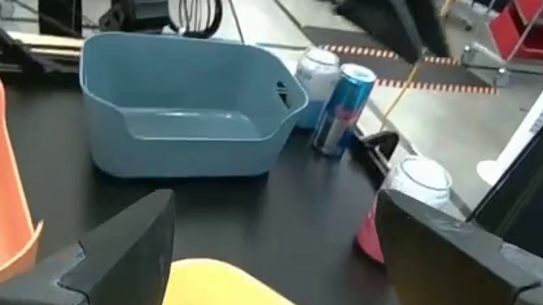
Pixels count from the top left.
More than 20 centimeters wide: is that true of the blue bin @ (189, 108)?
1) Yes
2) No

1

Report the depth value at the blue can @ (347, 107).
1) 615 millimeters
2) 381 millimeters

1

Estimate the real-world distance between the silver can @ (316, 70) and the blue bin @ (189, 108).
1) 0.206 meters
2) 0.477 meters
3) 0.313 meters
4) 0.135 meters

1

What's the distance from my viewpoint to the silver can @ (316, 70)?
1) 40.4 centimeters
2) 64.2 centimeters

2

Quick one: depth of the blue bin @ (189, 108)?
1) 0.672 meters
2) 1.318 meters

1

